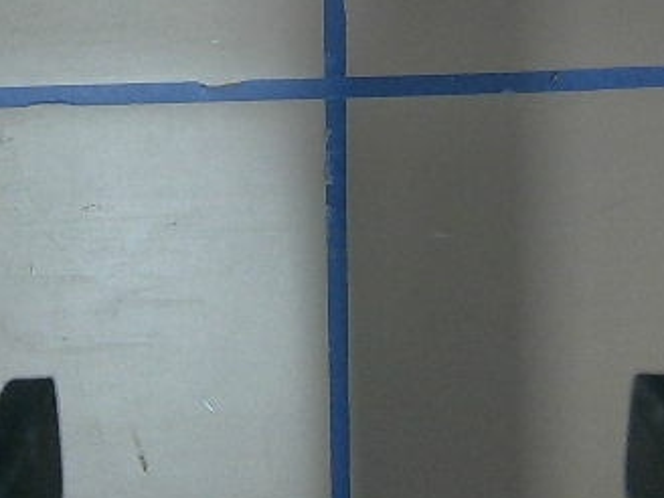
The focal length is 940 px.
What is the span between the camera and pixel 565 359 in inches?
18.49

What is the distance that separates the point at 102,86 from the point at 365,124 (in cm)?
12.4

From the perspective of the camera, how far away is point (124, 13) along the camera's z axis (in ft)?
1.378

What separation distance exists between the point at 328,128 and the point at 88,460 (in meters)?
0.207

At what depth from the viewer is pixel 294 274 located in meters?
0.456

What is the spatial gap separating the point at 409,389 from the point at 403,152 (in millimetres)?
118

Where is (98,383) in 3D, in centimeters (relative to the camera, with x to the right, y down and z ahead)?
(-11.6, 6.7, 46.6)

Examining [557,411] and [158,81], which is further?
[557,411]

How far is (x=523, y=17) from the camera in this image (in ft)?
1.407

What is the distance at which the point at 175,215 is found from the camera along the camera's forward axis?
44.6 cm

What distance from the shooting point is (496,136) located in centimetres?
44.3

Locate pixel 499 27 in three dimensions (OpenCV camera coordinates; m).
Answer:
(0.076, -0.102, 0.430)

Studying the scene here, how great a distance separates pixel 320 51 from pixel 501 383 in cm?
18.4

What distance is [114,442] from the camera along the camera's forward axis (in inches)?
18.66

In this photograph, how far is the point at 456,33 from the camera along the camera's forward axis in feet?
1.409

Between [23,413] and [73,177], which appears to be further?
[73,177]

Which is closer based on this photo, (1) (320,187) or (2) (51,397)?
(2) (51,397)

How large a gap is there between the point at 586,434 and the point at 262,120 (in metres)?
0.221

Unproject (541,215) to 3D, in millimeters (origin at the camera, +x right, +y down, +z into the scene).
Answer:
(99, -16, 452)

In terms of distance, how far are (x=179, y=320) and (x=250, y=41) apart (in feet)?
0.459

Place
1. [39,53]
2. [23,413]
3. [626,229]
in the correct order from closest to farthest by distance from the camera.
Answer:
[23,413] < [39,53] < [626,229]

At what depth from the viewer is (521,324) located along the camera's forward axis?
46.5 centimetres

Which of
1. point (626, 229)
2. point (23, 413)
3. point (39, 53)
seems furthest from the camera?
point (626, 229)
